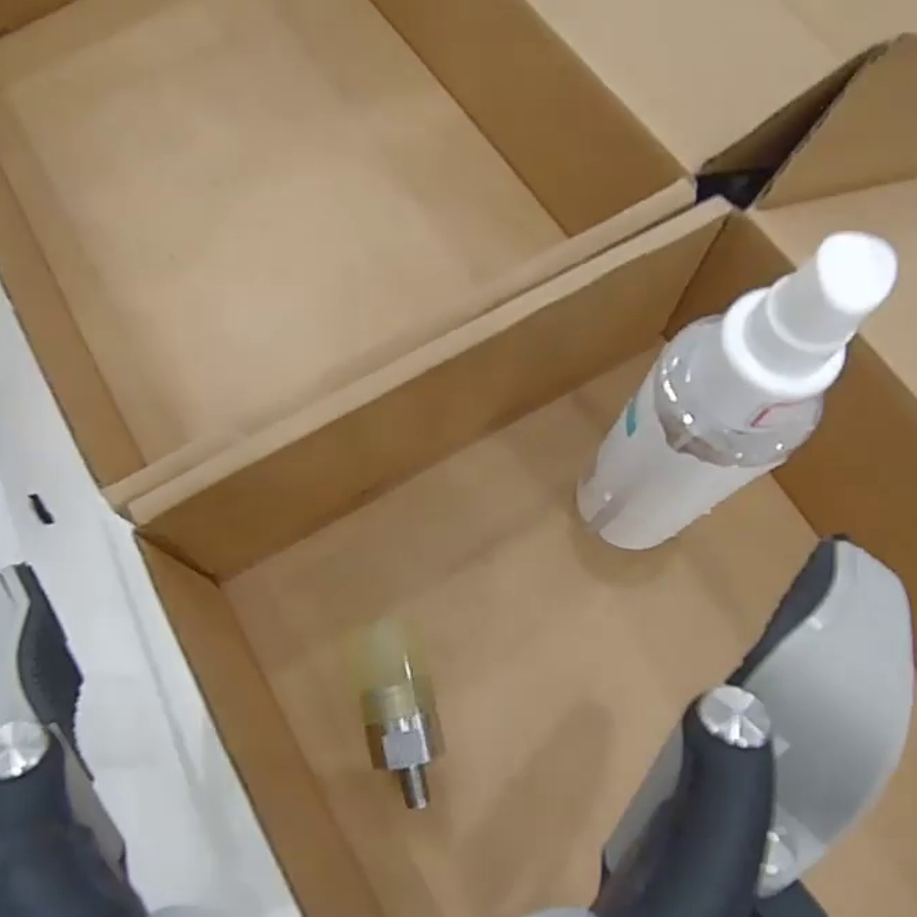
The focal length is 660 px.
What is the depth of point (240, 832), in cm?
22.1
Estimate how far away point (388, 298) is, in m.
0.275
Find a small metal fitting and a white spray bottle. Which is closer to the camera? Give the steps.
Small metal fitting: at (401, 725), depth ≈ 21.0 cm
White spray bottle: at (729, 401), depth ≈ 14.2 cm
Depths: 14.2 < 21.0
Closer to the camera: white spray bottle
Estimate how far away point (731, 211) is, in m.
0.201
